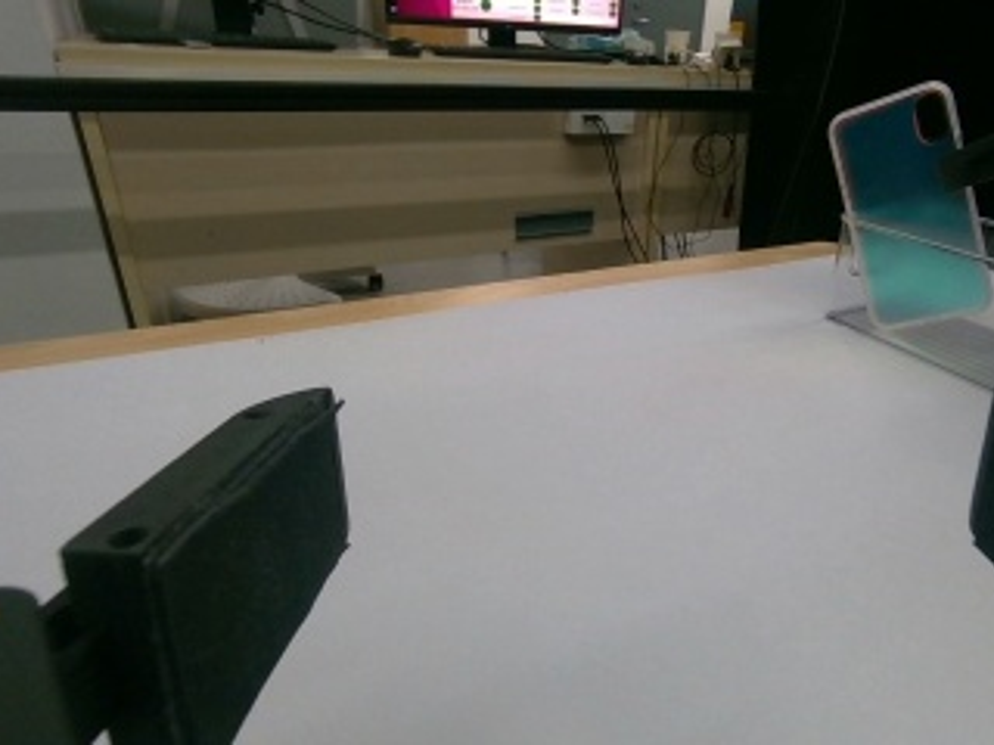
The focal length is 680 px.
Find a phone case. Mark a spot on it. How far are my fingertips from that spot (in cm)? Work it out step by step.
Where the fingertips would meet: at (646, 411), depth ~ 11.2 cm
Phone case: at (911, 218), depth ~ 42.8 cm
Forward = object depth - fingertip depth = 42.8 - 11.2 = 31.6 cm
Right of the fingertips ~ 20.0 cm
Down from the fingertips ~ -10.4 cm
Straight-line distance = sqrt(forward**2 + right**2 + down**2) = sqrt(31.6**2 + 20.0**2 + (-10.4)**2) = 38.8 cm
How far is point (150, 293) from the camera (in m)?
1.28
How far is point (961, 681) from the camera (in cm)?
20.1
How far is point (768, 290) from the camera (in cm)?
53.1
